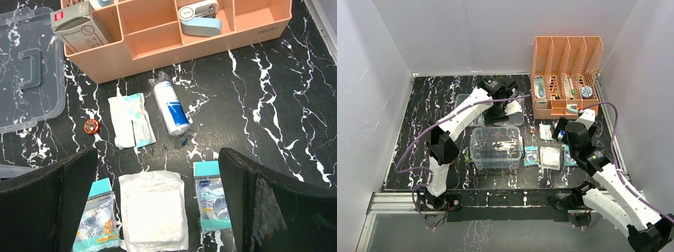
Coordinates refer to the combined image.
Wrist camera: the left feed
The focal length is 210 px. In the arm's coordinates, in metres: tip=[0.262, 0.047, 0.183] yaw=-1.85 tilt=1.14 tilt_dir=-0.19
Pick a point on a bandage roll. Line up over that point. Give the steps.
Bandage roll: at (171, 107)
Going straight down, the gripper lands at: (180, 166)
Offset right in the image ≈ -0.009 m
Offset up in the image ≈ 0.084 m
Image right, in the arm's axes = (cos(yaw), sin(yaw)) = (cos(-1.85), sin(-1.85)) = (-0.276, -0.961)
Image up, in the arm's axes = (-sin(yaw), cos(yaw)) = (0.961, -0.276)
Move = offset right * image right + offset up * image up = -0.009 * (-0.276, -0.961) + 0.084 * (0.961, -0.276) = (0.083, -0.015) m
Target = tip + move = (0.262, 0.047) + (0.083, -0.015) = (0.345, 0.032) m
Length of the move = sqrt(0.083^2 + (-0.015)^2) = 0.084 m
Lined up before the move (within 0.02 m)? 0.084 >= 0.02, so no
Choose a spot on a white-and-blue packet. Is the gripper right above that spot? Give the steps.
White-and-blue packet: at (132, 119)
Going straight down, the gripper lands at: (180, 166)
Offset right in the image ≈ -0.076 m
Offset up in the image ≈ 0.075 m
Image right, in the arm's axes = (cos(yaw), sin(yaw)) = (cos(-1.85), sin(-1.85)) = (-0.276, -0.961)
Image up, in the arm's axes = (-sin(yaw), cos(yaw)) = (0.961, -0.276)
Move = offset right * image right + offset up * image up = -0.076 * (-0.276, -0.961) + 0.075 * (0.961, -0.276) = (0.093, 0.052) m
Target = tip + move = (0.262, 0.047) + (0.093, 0.052) = (0.355, 0.099) m
Length of the move = sqrt(0.093^2 + 0.052^2) = 0.107 m
Lined up (within 0.02 m)? 0.107 >= 0.02, so no
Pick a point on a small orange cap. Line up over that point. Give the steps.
Small orange cap: at (92, 127)
Going straight down, the gripper lands at: (180, 166)
Offset right in the image ≈ -0.143 m
Offset up in the image ≈ 0.066 m
Image right, in the arm's axes = (cos(yaw), sin(yaw)) = (cos(-1.85), sin(-1.85)) = (-0.276, -0.961)
Image up, in the arm's axes = (-sin(yaw), cos(yaw)) = (0.961, -0.276)
Move = offset right * image right + offset up * image up = -0.143 * (-0.276, -0.961) + 0.066 * (0.961, -0.276) = (0.103, 0.119) m
Target = tip + move = (0.262, 0.047) + (0.103, 0.119) = (0.365, 0.166) m
Length of the move = sqrt(0.103^2 + 0.119^2) = 0.157 m
Lined up before the move (within 0.02 m)? 0.157 >= 0.02, so no
